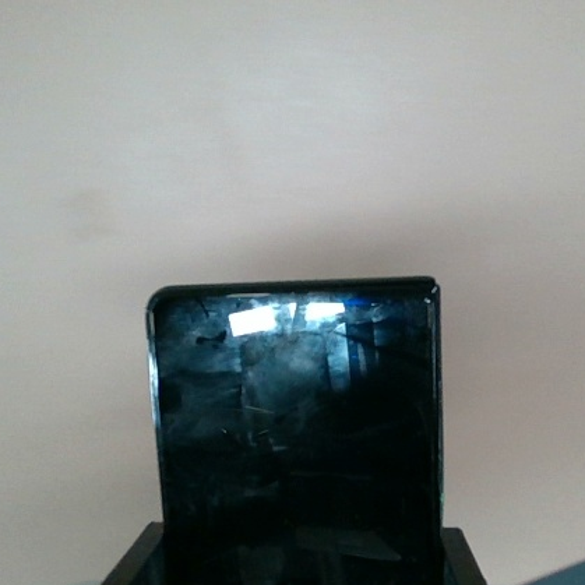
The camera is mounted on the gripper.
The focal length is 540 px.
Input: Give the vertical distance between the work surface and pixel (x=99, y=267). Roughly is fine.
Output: 0 millimetres.
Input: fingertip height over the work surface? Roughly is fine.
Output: 208 millimetres.
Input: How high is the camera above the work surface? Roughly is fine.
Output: 349 millimetres.
